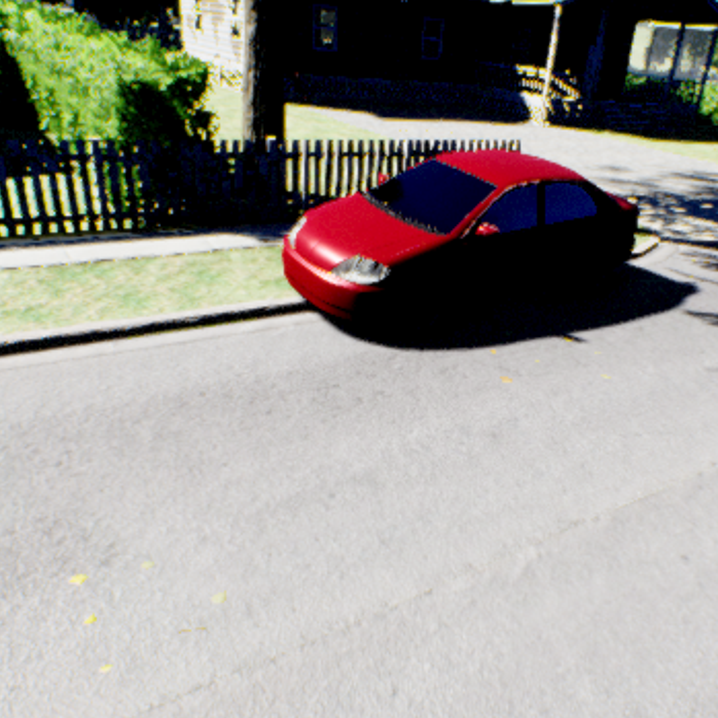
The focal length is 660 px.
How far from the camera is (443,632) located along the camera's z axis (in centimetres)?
366

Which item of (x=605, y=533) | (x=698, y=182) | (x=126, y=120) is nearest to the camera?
(x=605, y=533)

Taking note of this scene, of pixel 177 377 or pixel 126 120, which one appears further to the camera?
pixel 126 120

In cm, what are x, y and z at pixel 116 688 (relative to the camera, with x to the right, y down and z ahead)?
(-118, 163, 338)

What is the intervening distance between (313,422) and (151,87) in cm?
641

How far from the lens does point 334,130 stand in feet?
69.4

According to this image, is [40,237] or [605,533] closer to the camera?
[605,533]

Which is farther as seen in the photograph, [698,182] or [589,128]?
[589,128]

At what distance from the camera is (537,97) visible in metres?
26.6

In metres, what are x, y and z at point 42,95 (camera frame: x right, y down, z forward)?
(-6.87, -5.79, 15.79)

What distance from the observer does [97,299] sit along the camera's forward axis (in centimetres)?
760

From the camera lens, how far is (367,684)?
11.1 feet

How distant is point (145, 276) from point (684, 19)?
29.5 metres

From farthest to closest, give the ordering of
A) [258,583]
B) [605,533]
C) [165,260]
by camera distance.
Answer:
1. [165,260]
2. [605,533]
3. [258,583]

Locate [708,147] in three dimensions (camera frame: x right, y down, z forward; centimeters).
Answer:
(1412, -851, 2521)

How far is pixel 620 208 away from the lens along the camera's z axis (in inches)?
340

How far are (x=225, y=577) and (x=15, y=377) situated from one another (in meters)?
3.28

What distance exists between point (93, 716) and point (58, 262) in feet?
21.5

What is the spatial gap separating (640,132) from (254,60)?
71.4 feet

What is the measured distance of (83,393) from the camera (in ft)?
19.6

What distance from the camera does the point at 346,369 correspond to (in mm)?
6565

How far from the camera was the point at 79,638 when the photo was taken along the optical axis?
3647 millimetres

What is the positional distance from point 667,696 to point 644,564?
1.01 m
